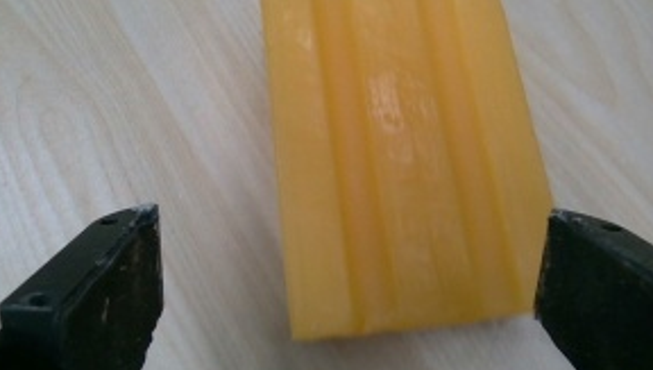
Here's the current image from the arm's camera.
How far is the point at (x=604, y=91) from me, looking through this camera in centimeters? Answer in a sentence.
The point at (x=604, y=91) has a depth from the camera of 17.5 centimetres.
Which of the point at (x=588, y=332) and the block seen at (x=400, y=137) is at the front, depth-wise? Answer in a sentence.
Of the two, the point at (x=588, y=332) and the block seen at (x=400, y=137), the one nearest the camera is the point at (x=588, y=332).
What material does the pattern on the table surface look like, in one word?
Wood
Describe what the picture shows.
A yellow-orange block with lengthwise grooves lies on a pale wood-grain surface between two black gripper fingers.
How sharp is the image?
Soft and slightly blurry.
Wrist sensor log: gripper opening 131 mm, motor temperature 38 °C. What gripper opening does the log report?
The log reports a gripper opening of 131 mm.
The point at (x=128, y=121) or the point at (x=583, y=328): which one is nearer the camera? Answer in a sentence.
Between the point at (x=128, y=121) and the point at (x=583, y=328), the one that comes first in depth is the point at (x=583, y=328).
